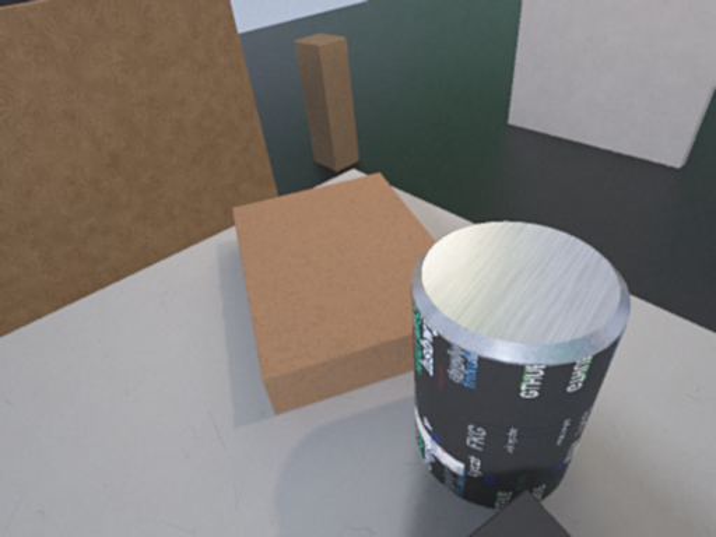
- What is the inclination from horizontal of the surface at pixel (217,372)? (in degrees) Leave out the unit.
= 0
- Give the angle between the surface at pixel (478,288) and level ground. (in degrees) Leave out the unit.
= 0
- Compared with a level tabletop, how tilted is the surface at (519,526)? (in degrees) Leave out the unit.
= 0
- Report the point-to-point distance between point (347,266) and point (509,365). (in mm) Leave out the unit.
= 170
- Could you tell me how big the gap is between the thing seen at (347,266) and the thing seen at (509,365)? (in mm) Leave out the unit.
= 16
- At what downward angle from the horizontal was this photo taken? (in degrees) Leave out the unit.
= 39
